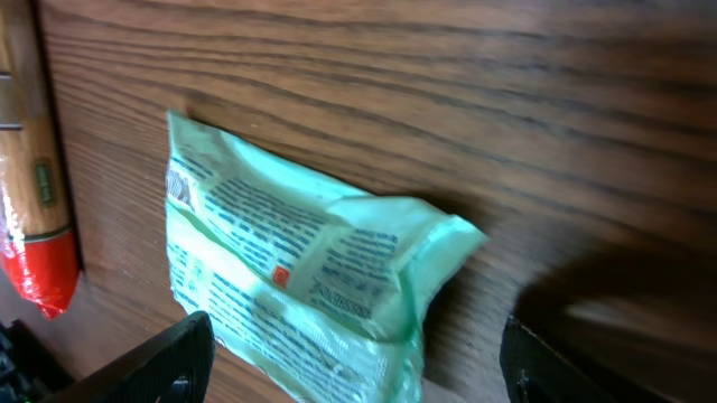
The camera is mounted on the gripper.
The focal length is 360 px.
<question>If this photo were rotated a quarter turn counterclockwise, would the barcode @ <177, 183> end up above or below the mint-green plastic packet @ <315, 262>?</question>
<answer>below</answer>
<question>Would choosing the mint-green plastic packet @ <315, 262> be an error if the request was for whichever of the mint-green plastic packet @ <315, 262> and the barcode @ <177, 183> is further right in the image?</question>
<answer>no</answer>
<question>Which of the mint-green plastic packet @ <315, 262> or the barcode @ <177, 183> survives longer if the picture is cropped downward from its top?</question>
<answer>the mint-green plastic packet</answer>
